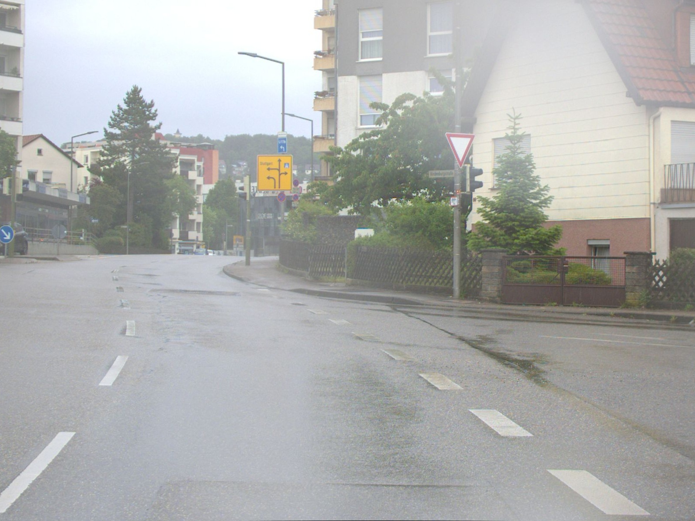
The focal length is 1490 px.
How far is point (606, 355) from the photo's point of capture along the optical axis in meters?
18.0

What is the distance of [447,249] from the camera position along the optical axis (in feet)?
118

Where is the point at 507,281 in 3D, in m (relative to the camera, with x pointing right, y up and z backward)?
(3.33, -0.43, -31.07)

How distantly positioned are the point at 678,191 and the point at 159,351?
1773 centimetres

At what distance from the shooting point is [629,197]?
110 ft

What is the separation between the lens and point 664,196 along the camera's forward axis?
32.6m

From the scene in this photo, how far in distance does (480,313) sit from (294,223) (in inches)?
1068

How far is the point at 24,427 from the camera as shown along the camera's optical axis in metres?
11.2

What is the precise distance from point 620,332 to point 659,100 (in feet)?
37.1

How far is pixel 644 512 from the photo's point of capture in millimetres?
8258

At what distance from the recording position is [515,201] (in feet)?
105

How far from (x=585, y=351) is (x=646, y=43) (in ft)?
52.8

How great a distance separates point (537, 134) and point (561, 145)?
3.71m

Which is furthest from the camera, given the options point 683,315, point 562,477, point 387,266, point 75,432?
point 387,266

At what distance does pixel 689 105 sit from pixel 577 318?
28.3ft

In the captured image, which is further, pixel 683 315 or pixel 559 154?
pixel 559 154

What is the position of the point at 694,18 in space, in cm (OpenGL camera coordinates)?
(784, 543, -3347)

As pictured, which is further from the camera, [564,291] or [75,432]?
[564,291]

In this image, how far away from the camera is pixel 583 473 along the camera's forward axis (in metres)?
9.62

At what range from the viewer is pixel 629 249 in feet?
110

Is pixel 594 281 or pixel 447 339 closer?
pixel 447 339

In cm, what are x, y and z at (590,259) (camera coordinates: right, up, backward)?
(569, 3, -3477)

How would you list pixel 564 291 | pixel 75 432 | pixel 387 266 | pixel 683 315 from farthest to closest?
pixel 387 266 → pixel 564 291 → pixel 683 315 → pixel 75 432
